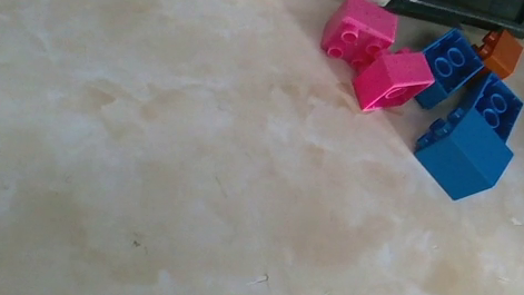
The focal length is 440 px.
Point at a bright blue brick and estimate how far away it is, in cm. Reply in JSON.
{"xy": [492, 100], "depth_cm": 27.8}
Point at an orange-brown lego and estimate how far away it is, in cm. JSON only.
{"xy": [500, 51], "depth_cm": 28.3}
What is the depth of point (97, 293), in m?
0.17
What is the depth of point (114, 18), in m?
0.21
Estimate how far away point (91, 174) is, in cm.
18.4
